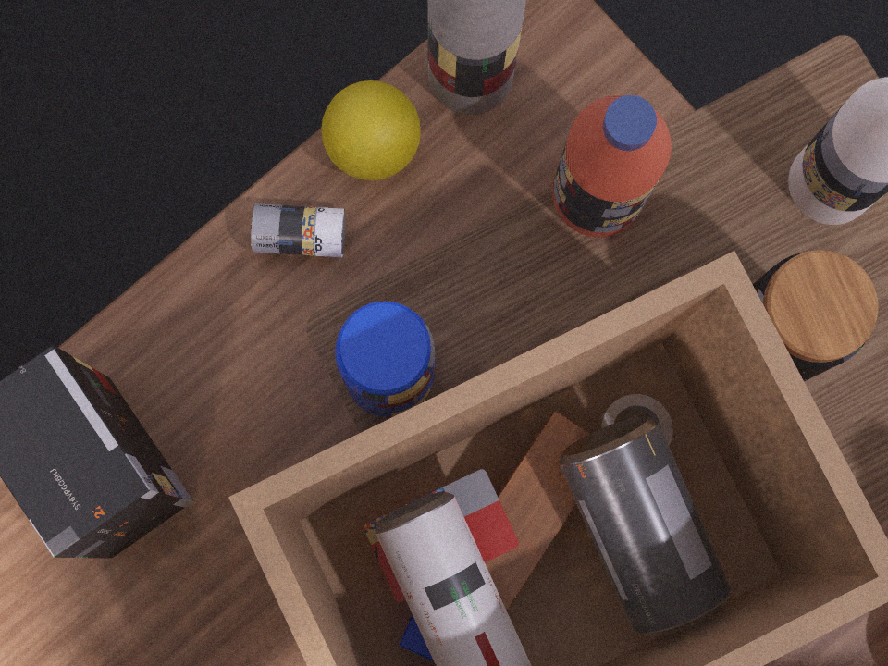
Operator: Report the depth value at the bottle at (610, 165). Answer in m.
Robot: Its depth is about 0.892 metres.
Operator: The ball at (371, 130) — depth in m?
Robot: 0.971 metres.
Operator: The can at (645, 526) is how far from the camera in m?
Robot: Depth: 0.888 metres.
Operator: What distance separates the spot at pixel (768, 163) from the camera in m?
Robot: Looks like 1.038 metres.
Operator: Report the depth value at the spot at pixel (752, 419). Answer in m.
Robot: Somewhere near 0.876 metres.
